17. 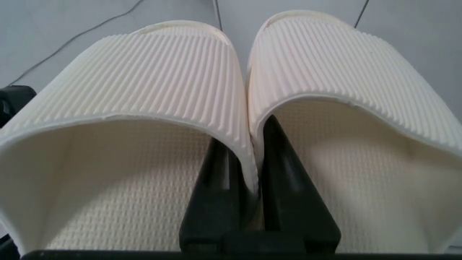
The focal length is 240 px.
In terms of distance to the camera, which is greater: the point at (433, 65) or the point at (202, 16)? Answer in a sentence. It would be the point at (202, 16).
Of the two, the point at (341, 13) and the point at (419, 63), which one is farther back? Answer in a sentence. My answer is the point at (341, 13).
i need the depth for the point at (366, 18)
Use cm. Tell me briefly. Around 42.2 cm.
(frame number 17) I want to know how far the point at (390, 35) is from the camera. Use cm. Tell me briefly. Roughly 40.2 cm from the viewpoint.
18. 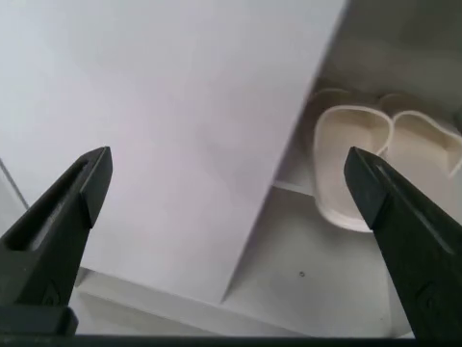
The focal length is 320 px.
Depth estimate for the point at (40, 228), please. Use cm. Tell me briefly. 8.2 cm, roughly.
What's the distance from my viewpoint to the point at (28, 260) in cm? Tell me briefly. 6.9 cm or so.
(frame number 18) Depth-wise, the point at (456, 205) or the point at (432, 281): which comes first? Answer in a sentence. The point at (432, 281) is in front.
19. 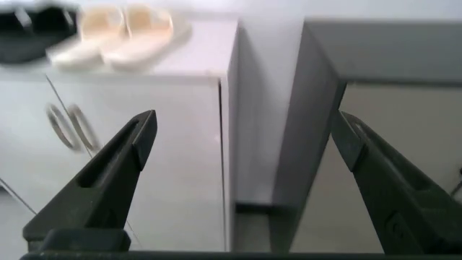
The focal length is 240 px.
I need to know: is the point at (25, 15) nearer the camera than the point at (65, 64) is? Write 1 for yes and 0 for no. 0
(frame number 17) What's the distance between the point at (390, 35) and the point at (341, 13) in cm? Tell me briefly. About 9.8 cm apart.
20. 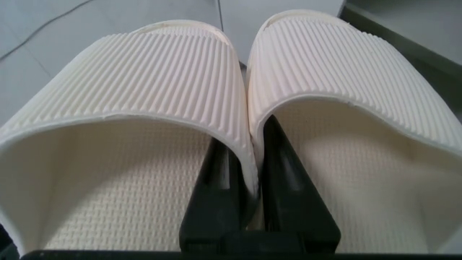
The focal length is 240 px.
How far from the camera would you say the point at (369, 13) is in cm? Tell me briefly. 39.1 cm, roughly.
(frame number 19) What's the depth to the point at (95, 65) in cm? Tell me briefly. 32.6 cm from the camera.
